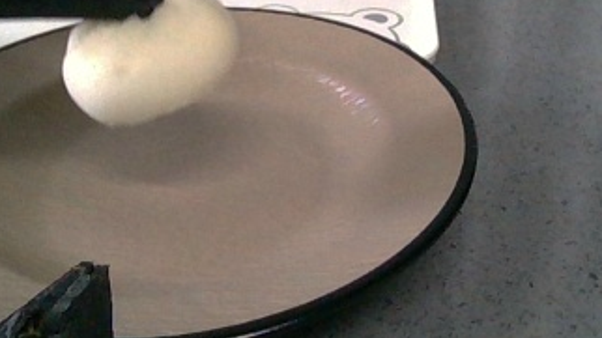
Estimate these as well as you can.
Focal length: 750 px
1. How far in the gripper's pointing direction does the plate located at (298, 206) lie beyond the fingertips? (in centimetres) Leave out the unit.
15.8
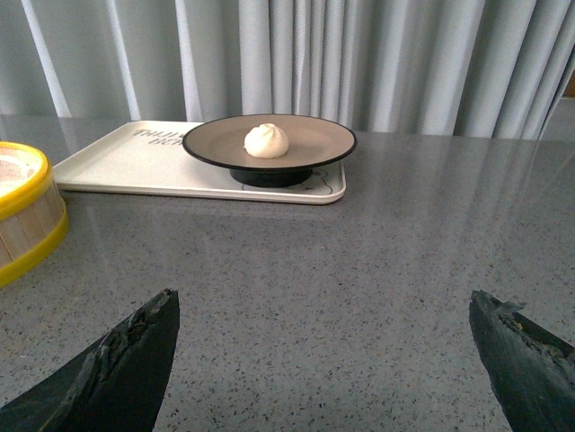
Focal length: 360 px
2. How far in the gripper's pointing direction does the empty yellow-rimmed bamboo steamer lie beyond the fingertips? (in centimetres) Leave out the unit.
18.1
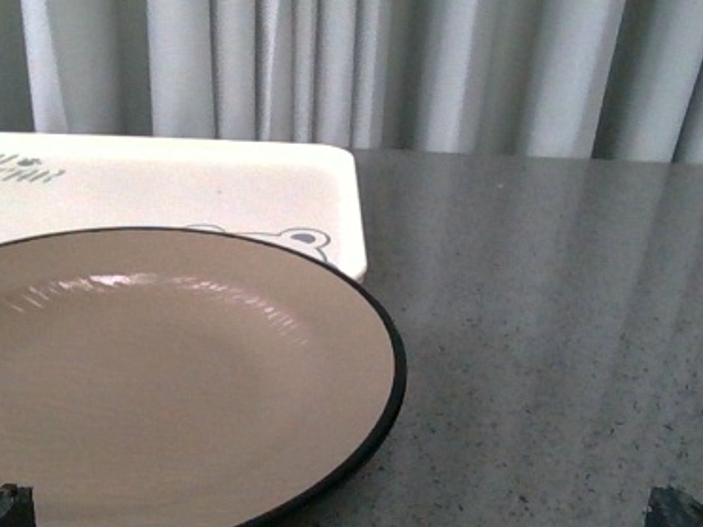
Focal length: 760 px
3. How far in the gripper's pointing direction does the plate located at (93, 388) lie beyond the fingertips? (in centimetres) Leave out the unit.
18.9
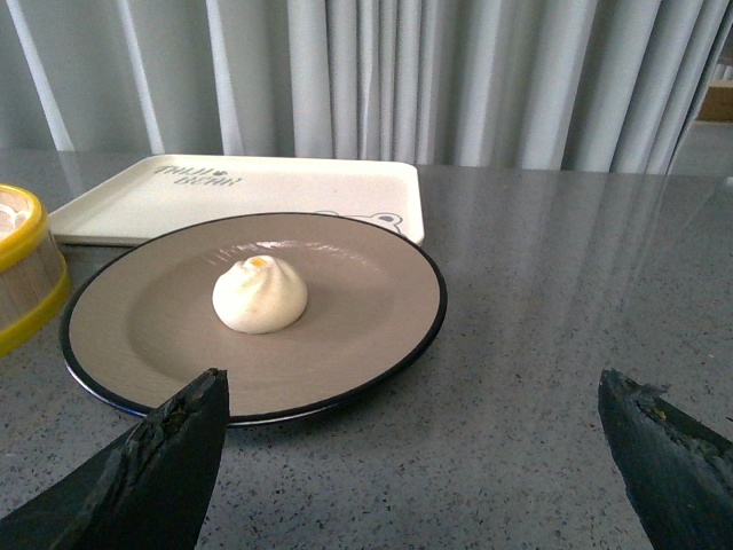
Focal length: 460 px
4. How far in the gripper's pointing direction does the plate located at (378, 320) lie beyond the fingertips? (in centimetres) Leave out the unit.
16.0
